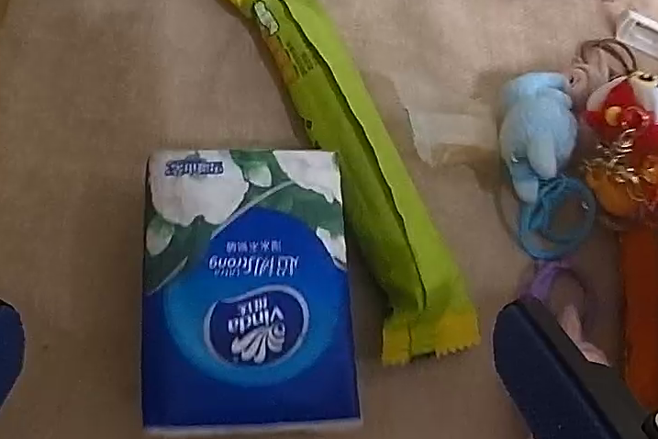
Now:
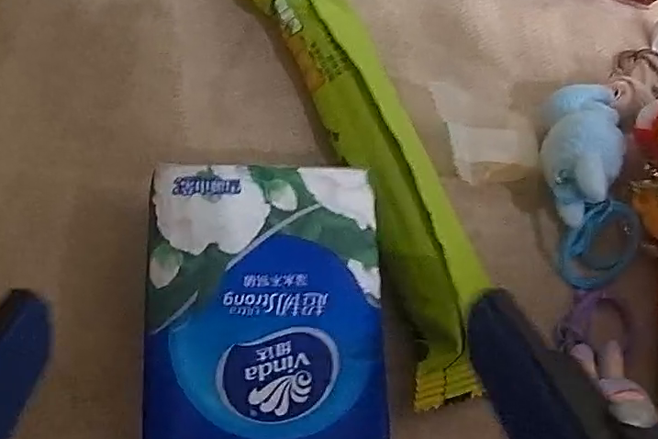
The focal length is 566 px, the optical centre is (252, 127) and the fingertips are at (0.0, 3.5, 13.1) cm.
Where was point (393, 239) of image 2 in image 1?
[358, 212]
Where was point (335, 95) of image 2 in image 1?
[307, 88]
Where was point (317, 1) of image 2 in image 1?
[291, 5]
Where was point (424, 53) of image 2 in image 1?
[392, 49]
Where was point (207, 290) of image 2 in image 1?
[195, 256]
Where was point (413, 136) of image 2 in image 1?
[378, 122]
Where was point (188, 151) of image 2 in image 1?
[179, 139]
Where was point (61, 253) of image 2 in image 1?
[71, 231]
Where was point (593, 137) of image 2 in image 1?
[544, 120]
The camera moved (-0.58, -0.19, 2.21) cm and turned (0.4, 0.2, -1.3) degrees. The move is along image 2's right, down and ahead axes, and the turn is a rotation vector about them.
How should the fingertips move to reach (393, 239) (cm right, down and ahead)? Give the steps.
Match in image 1: (358, 212)
Lens distortion: small
Corrected for the turn = (358, 212) rotated by (-0.4, -0.2, 1.3) degrees = (354, 218)
Disparity in x = 354 − 393 = -39 px
Pixels from centre = 354 − 252 = 102 px
Depth = (focal length × move right − pixels from centre × move ahead) ÷ disparity = (566 × (-0.58) − 102 × 2.21) ÷ (-39) = (-328.28 − 225.42) ÷ (-39) = -553.7 ÷ (-39) = 14.2 cm
Right of the camera = (x − centre x) × depth ÷ focal length = (393 − 252) × 14.2 ÷ 566 = 3.5 cm
Down from the camera = (y − centre y) × depth ÷ focal length = (239 − 127) × 14.2 ÷ 566 = 2.8 cm
From the fingertips = (right, down, depth) − fingertips = (3.5, 2.8, 14.2) − (0.0, 3.5, 13.1) = (3.5, -0.7, 1.1) cm
Is that point where the fingertips would close? maybe
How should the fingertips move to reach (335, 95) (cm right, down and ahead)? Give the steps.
Match in image 1: (307, 88)
Lens distortion: small
Corrected for the turn = (307, 88) rotated by (-0.4, -0.2, 1.3) degrees = (306, 93)
Disparity in x = 306 − 335 = -29 px
Pixels from centre = 306 − 252 = 54 px
Depth = (focal length × move right − pixels from centre × move ahead) ÷ disparity = (566 × (-0.58) − 54 × 2.21) ÷ (-29) = (-328.28 − 119.34) ÷ (-29) = -447.62 ÷ (-29) = 15.4 cm
Right of the camera = (x − centre x) × depth ÷ focal length = (335 − 252) × 15.4 ÷ 566 = 2.3 cm
Down from the camera = (y − centre y) × depth ÷ focal length = (95 − 127) × 15.4 ÷ 566 = -0.9 cm
From the fingertips = (right, down, depth) − fingertips = (2.3, -0.9, 15.4) − (0.0, 3.5, 13.1) = (2.3, -4.4, 2.3) cm
Is that point where the fingertips would close? no
